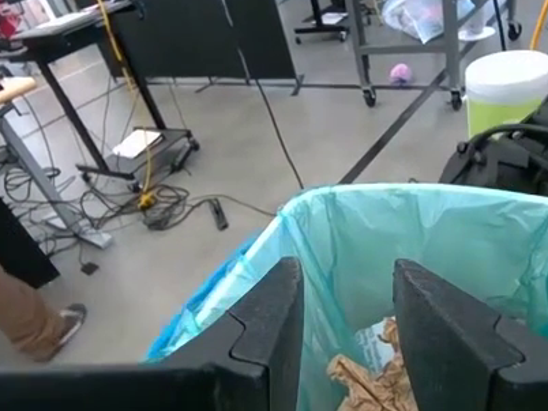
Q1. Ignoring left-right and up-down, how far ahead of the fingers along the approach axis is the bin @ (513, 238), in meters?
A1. 0.145 metres

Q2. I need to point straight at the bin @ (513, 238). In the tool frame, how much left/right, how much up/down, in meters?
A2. 0.108 metres right, 0.054 metres down

